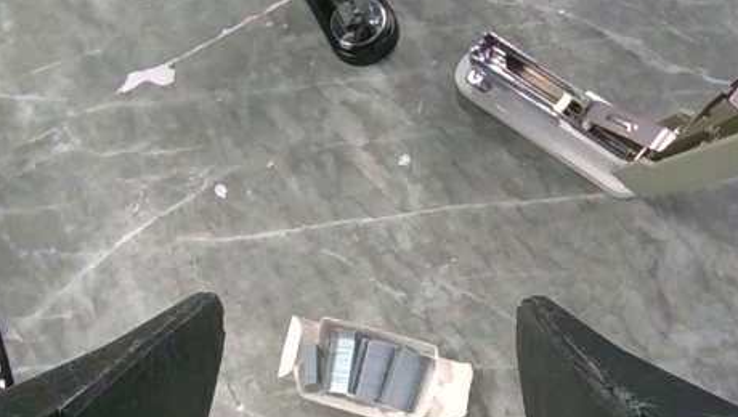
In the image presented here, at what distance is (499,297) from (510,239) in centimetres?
2.8

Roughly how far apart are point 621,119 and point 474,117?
2.98 inches

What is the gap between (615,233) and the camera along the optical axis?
0.31m

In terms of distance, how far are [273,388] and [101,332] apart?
0.10 meters

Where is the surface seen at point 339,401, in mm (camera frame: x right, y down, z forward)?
(-13, 85, 305)

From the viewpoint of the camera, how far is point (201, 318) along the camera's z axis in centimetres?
13.9

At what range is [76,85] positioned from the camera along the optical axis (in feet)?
1.30

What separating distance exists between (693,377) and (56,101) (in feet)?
1.17

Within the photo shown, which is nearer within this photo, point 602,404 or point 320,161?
point 602,404

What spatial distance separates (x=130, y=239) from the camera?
1.182ft

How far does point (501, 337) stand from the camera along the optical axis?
307mm

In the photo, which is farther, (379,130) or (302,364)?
(379,130)

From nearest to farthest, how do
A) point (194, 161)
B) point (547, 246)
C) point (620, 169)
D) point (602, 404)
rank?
point (602, 404), point (620, 169), point (547, 246), point (194, 161)

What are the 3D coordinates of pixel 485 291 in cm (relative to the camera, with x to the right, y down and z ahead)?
(5.3, 3.8, 31.5)

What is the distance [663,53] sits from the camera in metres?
0.33

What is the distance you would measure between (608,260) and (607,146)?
0.169 ft

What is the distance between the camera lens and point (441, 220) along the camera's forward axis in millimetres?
330

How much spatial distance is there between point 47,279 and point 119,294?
0.140ft

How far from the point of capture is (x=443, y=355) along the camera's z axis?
310 millimetres

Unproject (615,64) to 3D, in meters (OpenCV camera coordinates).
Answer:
(0.120, -0.070, 0.335)

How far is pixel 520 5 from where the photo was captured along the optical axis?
0.35m

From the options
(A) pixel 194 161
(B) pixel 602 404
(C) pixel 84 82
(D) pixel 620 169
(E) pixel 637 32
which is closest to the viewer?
(B) pixel 602 404
